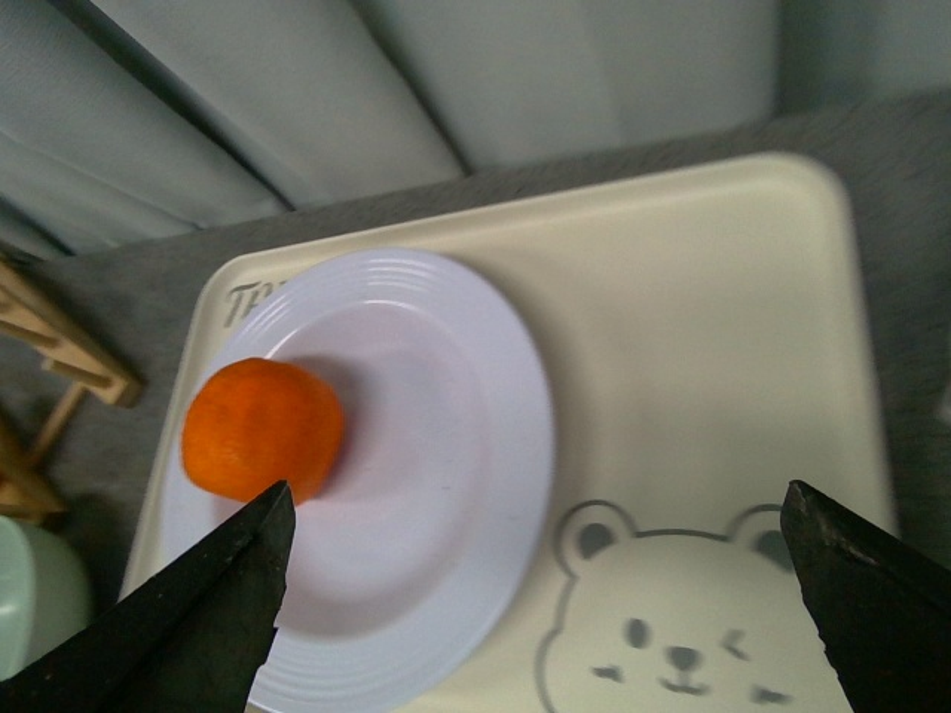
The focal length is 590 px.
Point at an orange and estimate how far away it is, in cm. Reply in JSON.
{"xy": [262, 422], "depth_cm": 26.8}
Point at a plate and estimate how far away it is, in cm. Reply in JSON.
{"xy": [413, 548], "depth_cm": 28.0}
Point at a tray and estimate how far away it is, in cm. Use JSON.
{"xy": [688, 300], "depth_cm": 26.7}
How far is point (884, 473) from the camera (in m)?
0.214
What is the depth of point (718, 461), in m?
0.238
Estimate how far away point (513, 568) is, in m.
0.244
